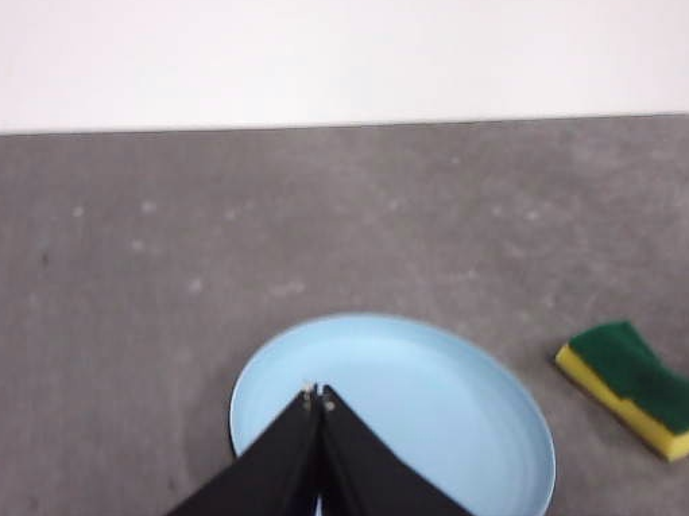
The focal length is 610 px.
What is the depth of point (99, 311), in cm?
47.9
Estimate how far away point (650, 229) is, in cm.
68.7
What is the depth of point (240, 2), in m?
0.72
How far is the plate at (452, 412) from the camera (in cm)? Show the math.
Physical size ≈ 20.2 cm
Edges: (245, 366), (552, 448)
Apparent size = √((552 − 245)² + (448 − 366)²) = 318 px
Distance = focal length × physical size / apparent size = 610 × 20.2 / 318 = 38.7 cm
